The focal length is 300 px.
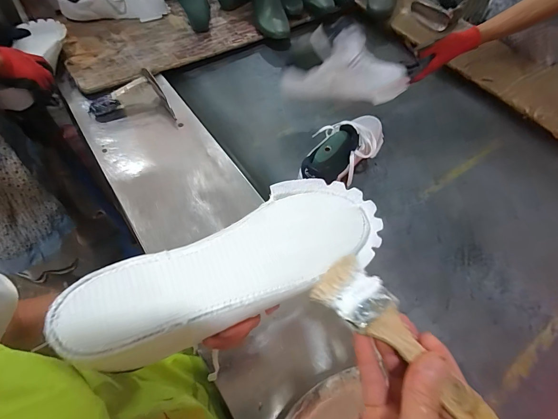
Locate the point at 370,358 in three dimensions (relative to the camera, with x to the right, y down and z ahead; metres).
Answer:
(0.064, 0.105, 0.213)

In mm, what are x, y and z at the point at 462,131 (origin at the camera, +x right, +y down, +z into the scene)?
(498, -212, 825)

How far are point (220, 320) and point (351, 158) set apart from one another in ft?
1.51

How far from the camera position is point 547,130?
0.78 meters

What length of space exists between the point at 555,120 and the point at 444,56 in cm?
36.6

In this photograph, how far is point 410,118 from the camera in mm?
837

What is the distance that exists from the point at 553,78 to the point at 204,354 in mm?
1176

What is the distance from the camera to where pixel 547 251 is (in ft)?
2.04

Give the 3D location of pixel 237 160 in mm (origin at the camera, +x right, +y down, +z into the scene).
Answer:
(-103, -122, 755)

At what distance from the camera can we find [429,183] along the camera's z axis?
0.71 metres

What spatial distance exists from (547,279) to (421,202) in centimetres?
27.0

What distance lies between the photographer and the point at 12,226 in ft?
2.14

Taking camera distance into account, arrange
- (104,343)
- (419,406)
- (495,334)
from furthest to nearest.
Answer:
1. (495,334)
2. (104,343)
3. (419,406)

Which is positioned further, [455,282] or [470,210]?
[470,210]

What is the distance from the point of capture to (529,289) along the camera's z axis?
57.9 centimetres

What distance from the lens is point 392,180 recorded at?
0.71 m

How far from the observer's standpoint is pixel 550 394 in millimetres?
491

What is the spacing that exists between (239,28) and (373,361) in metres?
0.99

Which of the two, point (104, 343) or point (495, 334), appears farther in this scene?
point (495, 334)

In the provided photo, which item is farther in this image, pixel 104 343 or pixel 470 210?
pixel 470 210

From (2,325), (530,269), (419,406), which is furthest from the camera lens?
(530,269)

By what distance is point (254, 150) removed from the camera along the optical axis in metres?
0.77

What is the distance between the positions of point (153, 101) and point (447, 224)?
737 mm
